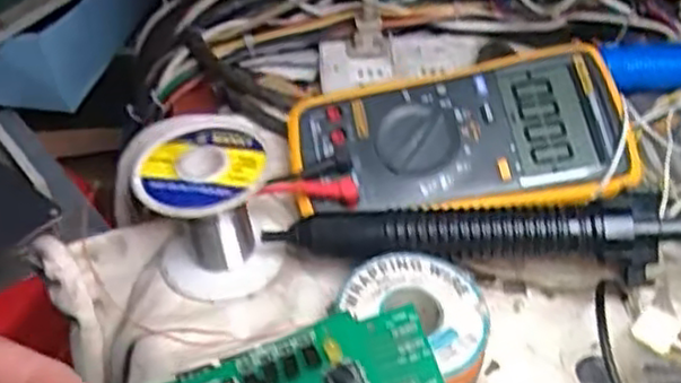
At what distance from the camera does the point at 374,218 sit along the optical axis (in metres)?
0.382

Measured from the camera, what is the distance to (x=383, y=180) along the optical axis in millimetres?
406

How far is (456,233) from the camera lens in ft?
1.220

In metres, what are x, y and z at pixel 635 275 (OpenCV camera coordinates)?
(0.138, 0.039, 0.364)

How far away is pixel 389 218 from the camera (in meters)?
0.381

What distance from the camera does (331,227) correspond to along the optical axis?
38.7 cm

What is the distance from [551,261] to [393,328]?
10.7 cm

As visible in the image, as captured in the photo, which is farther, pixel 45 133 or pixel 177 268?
pixel 45 133

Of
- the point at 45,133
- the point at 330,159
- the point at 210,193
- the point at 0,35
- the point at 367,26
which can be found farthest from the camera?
the point at 45,133

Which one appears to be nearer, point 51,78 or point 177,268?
point 177,268

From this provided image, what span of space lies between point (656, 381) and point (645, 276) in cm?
4.8

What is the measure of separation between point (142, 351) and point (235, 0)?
0.274 meters

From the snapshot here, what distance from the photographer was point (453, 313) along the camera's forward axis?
1.143ft

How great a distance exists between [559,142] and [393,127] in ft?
0.289

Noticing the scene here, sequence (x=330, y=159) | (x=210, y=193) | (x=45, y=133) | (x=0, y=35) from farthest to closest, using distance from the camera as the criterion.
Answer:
(x=45, y=133) → (x=0, y=35) → (x=330, y=159) → (x=210, y=193)

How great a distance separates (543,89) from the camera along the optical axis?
422 millimetres

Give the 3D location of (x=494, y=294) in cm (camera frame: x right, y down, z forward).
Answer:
(7.8, 5.2, 39.4)

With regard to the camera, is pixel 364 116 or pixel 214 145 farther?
pixel 364 116

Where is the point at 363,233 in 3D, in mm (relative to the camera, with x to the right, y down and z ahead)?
(11, 21, 383)

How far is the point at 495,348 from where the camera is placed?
0.372 metres

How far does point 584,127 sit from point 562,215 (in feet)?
0.230

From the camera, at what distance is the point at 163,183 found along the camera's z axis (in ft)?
1.190

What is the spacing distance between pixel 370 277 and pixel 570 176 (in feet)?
0.399
